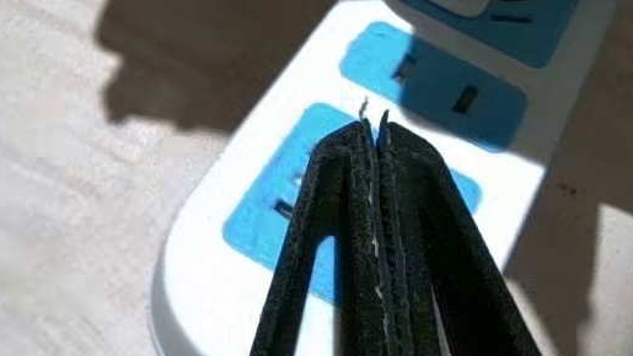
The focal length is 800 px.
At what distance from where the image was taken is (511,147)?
0.15 m

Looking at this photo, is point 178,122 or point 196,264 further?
point 178,122

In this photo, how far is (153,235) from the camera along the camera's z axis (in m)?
0.21

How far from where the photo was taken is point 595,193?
22.2cm

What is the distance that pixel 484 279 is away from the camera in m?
0.10

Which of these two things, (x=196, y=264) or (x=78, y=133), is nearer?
(x=196, y=264)

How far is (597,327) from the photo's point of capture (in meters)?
0.20

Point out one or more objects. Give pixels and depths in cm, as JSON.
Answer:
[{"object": "power strip", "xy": [204, 302], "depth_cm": 13.2}]

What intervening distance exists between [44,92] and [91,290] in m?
0.06

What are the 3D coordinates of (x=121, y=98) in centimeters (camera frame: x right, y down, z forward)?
(-5.5, -2.2, 22.5)

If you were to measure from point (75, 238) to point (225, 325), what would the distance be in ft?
0.30

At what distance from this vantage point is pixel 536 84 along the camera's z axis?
0.16m

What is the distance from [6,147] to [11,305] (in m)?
0.04

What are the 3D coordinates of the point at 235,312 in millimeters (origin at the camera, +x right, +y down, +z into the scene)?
(-13, 22, 130)

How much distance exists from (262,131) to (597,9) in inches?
3.02

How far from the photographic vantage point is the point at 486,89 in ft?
0.51

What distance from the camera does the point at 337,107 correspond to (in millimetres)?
151

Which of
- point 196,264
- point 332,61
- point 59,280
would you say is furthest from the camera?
point 59,280
